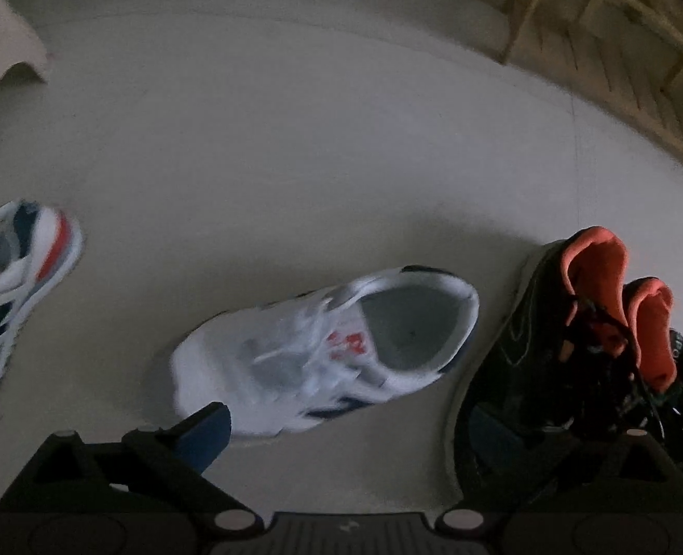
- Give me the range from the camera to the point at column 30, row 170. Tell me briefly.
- 16.1 inches or so.
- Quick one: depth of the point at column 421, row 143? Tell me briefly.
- Maybe 17.7 inches.
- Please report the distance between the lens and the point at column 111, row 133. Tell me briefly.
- Maybe 17.0 inches.
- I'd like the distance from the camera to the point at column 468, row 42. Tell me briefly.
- About 21.4 inches from the camera.
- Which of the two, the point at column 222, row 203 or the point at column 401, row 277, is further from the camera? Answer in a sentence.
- The point at column 222, row 203, it's more distant.
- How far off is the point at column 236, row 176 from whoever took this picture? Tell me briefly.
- 16.3 inches, roughly.
